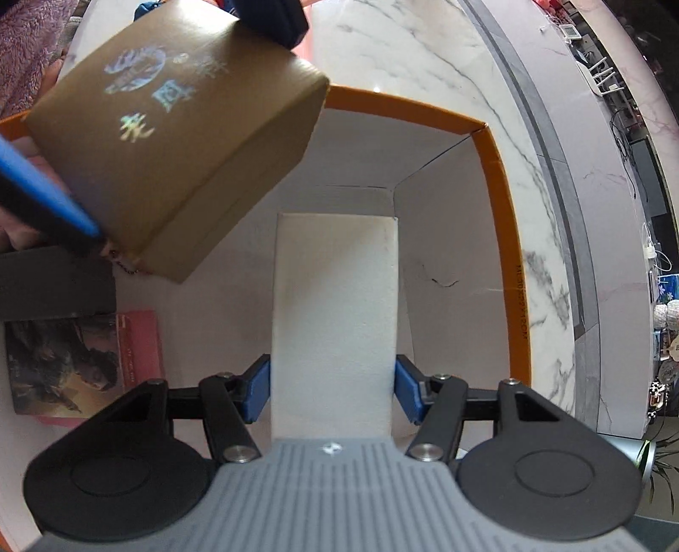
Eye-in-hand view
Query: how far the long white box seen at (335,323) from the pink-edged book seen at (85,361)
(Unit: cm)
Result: 14 centimetres
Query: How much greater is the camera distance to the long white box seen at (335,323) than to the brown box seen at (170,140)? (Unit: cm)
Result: 6 centimetres
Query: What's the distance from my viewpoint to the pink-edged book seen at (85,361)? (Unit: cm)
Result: 13 centimetres
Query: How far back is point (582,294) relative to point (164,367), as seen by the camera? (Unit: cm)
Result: 91 centimetres
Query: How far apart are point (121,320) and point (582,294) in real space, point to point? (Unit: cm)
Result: 153 centimetres
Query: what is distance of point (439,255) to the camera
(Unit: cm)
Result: 21 centimetres
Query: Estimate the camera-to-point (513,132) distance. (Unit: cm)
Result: 35 centimetres
